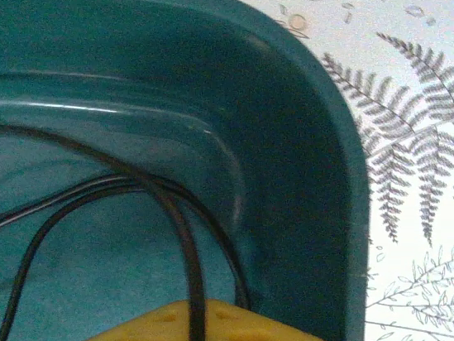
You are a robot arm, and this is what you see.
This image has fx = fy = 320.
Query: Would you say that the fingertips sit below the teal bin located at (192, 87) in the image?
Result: Yes.
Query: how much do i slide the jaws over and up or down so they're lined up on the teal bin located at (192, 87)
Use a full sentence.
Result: The in-plane displacement between the gripper axis and the teal bin amounts to 0.1 centimetres to the left and 5.8 centimetres up.
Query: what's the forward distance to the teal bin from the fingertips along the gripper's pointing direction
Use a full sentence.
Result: Only counting the approach direction, the teal bin is forward of the fingertip plane by 4.3 centimetres.
